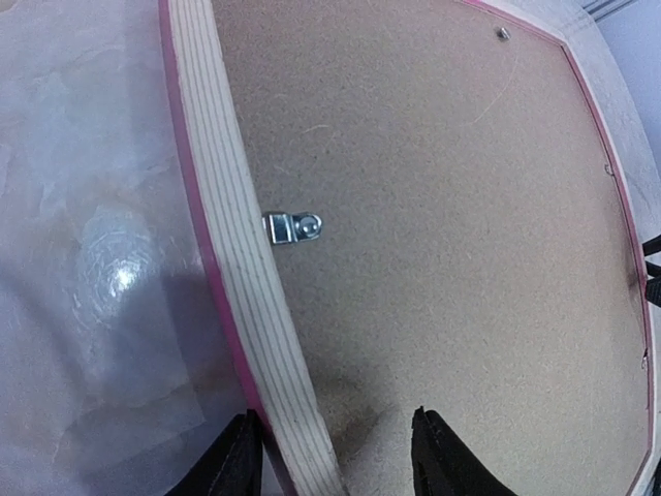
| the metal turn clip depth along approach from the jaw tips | 3.9 centimeters |
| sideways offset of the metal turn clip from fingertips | Left by 1.3 centimeters |
